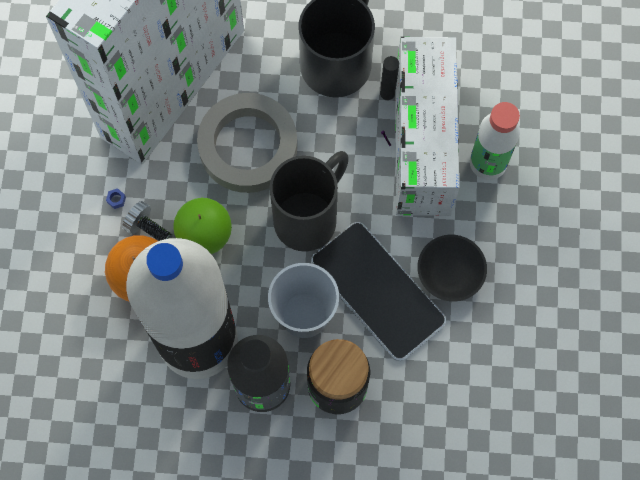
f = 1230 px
**Question:** What depth does the camera see the jar located at (x=338, y=376) at in metres? Just the number.
**Answer:** 1.24

**Question:** What depth does the camera see pixel (x=37, y=335) at in metres? Just the number.
**Answer:** 1.36

**Question:** What depth does the camera see the mug located at (x=306, y=197) at in metres? Just the number.
**Answer:** 1.40

